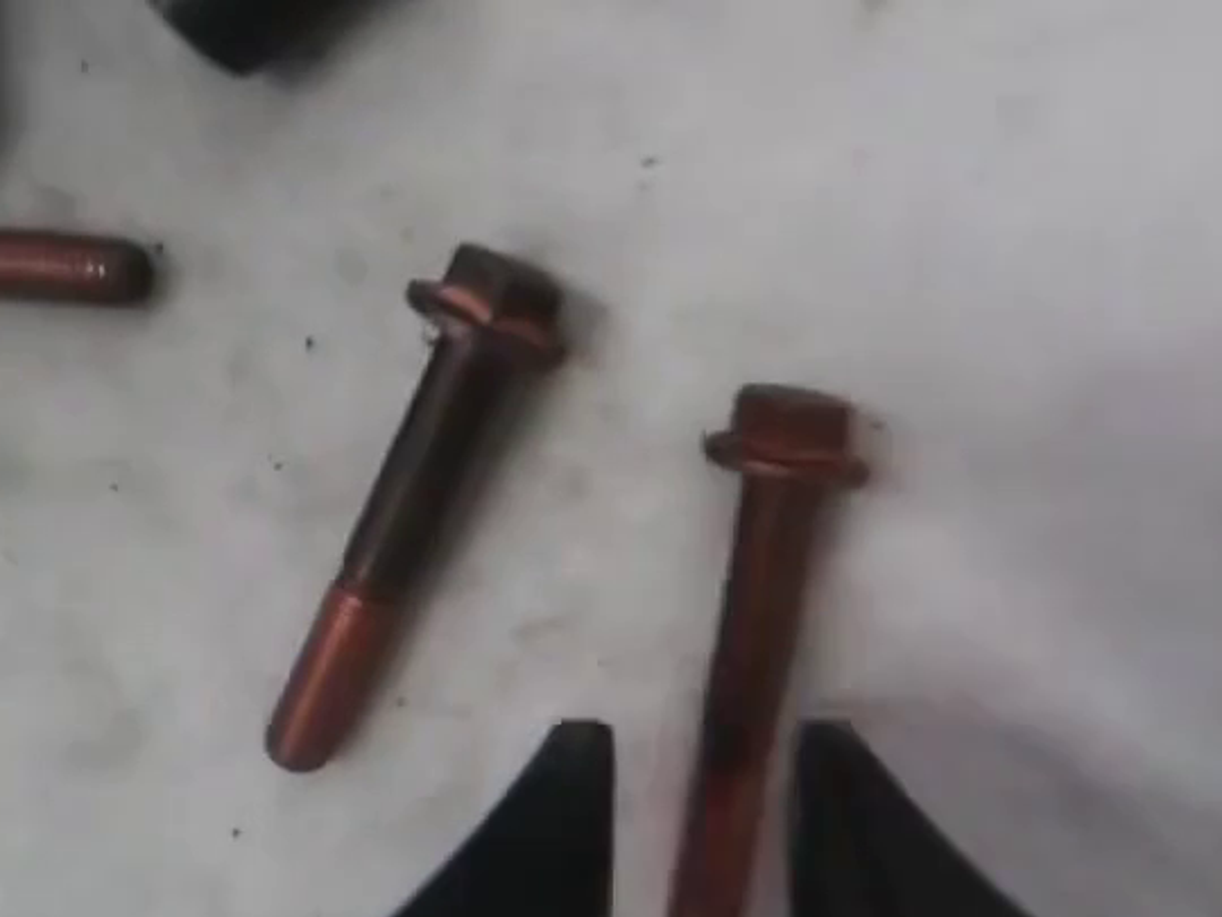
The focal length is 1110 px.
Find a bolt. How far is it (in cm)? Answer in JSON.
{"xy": [492, 311], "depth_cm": 13.5}
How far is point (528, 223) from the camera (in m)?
0.149
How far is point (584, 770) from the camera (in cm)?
10.2
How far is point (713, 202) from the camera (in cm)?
14.5
